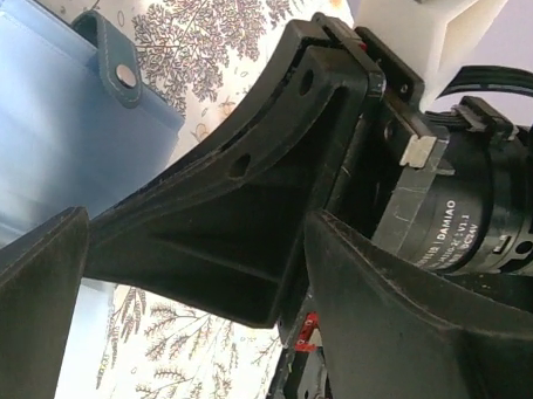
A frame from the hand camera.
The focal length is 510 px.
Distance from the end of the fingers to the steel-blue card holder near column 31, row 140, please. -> approximately 6.9 centimetres
